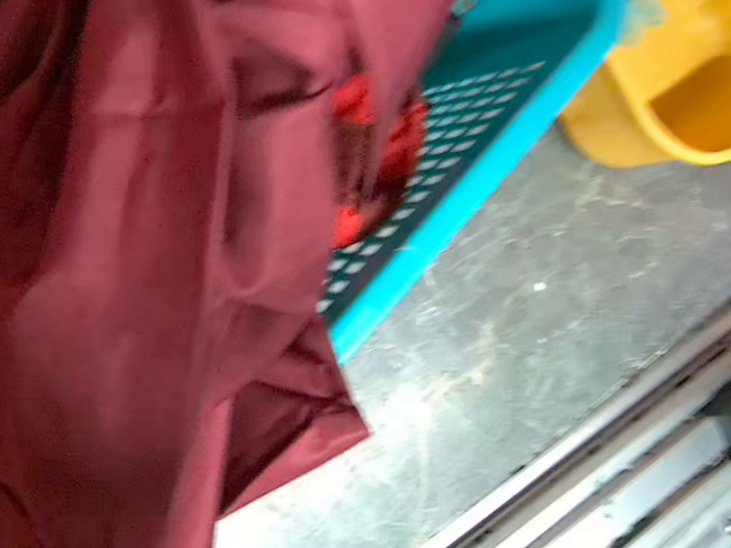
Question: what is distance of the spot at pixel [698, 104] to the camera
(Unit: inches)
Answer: 17.7 inches.

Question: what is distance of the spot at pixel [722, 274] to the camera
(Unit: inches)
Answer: 18.7 inches.

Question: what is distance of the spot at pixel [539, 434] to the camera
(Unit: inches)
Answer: 16.0 inches.

